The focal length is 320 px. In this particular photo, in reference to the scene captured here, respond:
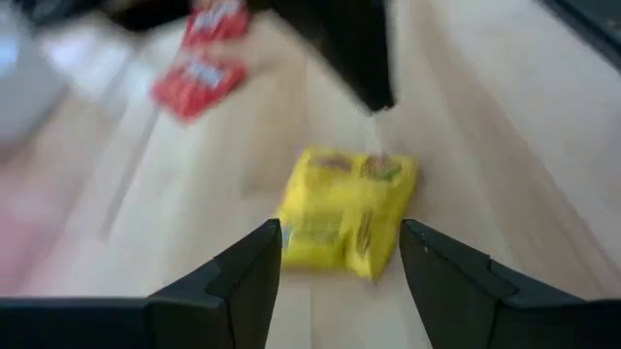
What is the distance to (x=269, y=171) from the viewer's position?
0.654 ft

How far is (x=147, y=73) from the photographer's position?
0.330m

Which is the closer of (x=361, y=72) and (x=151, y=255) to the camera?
(x=361, y=72)

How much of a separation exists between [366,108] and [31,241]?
238 mm

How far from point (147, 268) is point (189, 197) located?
0.159ft

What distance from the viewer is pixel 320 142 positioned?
0.671 feet

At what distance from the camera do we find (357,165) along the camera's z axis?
6.38 inches

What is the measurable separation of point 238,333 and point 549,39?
267 millimetres

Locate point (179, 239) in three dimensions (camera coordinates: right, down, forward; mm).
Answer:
(-78, 36, 182)

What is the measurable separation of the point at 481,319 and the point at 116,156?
27.0cm

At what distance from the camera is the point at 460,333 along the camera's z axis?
0.070 metres

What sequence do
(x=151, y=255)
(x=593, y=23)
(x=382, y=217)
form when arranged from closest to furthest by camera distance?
(x=382, y=217), (x=151, y=255), (x=593, y=23)

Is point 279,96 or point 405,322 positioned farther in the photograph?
point 279,96

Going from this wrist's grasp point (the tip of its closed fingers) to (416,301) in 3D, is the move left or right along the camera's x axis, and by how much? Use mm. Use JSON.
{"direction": "right", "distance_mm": 20}

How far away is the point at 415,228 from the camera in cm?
9.6

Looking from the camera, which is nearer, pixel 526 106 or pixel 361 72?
pixel 361 72

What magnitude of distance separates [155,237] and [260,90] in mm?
139

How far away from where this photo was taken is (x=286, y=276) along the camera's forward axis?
15.2 centimetres

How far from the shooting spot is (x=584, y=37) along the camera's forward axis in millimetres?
206

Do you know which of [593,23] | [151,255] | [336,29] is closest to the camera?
[336,29]

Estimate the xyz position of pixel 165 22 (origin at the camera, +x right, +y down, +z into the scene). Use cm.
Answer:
(-7.1, -7.5, 15.0)

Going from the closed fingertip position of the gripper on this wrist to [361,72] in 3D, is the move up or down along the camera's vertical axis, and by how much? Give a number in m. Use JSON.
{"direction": "up", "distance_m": 0.062}

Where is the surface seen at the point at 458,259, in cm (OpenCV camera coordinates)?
(3.5, 2.0, 7.5)

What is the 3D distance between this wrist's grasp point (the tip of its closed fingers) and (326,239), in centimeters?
3.5

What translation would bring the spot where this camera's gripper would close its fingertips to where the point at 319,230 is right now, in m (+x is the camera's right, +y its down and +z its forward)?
(-0.007, 0.005, 0.036)

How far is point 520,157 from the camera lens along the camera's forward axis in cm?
16.3

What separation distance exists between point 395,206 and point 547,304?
0.100m
